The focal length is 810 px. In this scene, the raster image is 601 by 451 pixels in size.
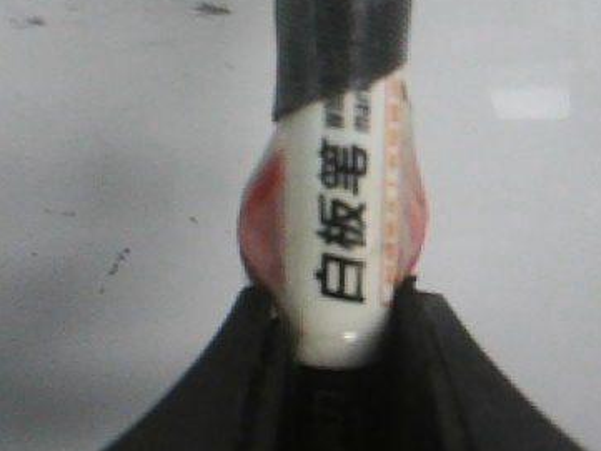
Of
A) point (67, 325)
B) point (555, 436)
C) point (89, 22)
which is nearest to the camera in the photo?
point (555, 436)

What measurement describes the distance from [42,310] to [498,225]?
138 millimetres

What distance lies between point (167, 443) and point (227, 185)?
146 mm

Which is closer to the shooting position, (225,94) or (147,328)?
(225,94)

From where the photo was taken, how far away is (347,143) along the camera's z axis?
101 mm

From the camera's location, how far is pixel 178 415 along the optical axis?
0.283 ft

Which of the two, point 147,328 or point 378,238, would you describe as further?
point 147,328

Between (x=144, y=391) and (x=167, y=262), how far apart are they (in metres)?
0.063

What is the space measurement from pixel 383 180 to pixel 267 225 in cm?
1.8

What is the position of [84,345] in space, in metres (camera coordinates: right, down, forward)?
(-0.067, 0.037, 0.263)

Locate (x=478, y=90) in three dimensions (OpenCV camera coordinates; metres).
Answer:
(0.046, -0.035, 0.208)

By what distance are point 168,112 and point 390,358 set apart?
11.3 centimetres

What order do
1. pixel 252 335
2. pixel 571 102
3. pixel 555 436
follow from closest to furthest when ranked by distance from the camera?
pixel 555 436
pixel 252 335
pixel 571 102

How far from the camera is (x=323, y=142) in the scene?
10.1cm

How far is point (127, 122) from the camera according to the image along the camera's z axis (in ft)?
0.673

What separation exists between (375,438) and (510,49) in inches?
4.75

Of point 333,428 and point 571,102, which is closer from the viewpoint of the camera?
point 333,428

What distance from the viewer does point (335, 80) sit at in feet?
0.323

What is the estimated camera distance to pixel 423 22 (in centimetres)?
19.3

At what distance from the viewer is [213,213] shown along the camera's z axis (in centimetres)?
23.0

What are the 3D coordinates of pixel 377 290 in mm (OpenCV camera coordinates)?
(10, 8, 108)

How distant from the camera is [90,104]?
0.658 feet

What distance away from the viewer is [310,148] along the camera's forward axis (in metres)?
0.102
